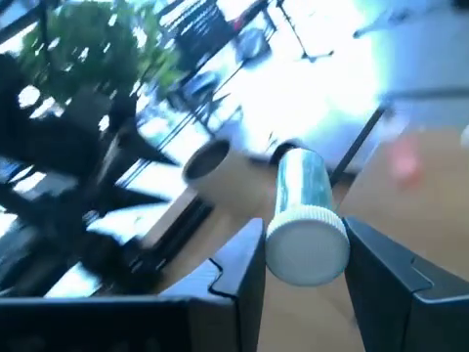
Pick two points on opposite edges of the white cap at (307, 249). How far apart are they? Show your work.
Real size ~ 2.5 cm
Endpoints: (307, 205), (307, 286)
Size in pixels = 286 - 205 = 81 px
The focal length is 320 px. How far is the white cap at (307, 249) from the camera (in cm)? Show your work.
Depth = focal length * real size / size in pixels = 320 * 2.5 / 81 = 9.9 cm
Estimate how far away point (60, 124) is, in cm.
33.2
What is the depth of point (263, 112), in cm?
310.2
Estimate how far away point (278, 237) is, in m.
0.092
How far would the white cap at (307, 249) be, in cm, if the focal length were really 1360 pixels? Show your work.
Depth = focal length * real size / size in pixels = 1360 * 2.5 / 81 = 42.0 cm
